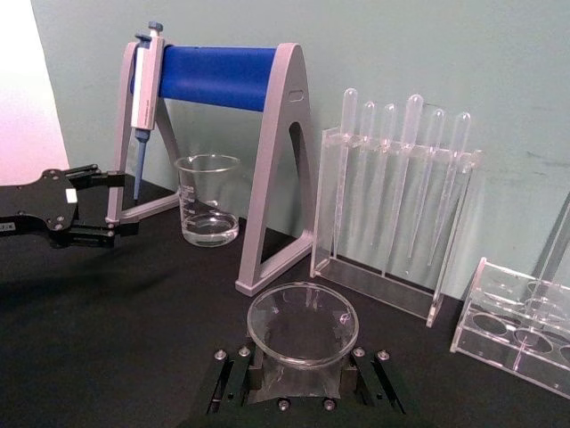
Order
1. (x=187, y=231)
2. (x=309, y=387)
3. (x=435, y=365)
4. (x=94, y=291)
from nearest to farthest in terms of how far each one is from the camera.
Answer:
1. (x=309, y=387)
2. (x=435, y=365)
3. (x=94, y=291)
4. (x=187, y=231)

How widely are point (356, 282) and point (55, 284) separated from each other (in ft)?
1.211

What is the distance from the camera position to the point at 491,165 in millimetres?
362

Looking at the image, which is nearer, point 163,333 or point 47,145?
point 163,333

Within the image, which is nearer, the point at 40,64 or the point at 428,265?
the point at 428,265

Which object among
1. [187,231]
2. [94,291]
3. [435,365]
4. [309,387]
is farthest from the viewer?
[187,231]

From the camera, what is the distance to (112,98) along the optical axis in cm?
75.9

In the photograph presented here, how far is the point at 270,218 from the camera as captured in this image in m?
0.582

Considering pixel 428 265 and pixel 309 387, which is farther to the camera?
pixel 428 265

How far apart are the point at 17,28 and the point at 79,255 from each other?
713 mm

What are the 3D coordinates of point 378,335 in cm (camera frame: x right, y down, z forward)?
(9.9, 12.6, 36.3)

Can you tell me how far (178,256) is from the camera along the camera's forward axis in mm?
490

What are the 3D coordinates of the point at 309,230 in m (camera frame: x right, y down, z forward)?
(0.039, 0.024, 0.518)

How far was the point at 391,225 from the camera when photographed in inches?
17.37

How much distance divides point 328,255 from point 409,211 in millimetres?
121

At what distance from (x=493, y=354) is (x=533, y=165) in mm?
188

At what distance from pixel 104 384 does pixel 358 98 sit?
39.9cm

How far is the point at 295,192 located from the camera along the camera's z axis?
0.535 m

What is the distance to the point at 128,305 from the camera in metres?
0.394

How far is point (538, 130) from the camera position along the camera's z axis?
32.9 cm

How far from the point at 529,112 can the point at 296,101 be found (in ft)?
0.747

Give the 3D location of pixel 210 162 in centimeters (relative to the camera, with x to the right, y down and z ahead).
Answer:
(-11.2, -8.0, 54.3)

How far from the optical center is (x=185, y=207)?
50.1cm
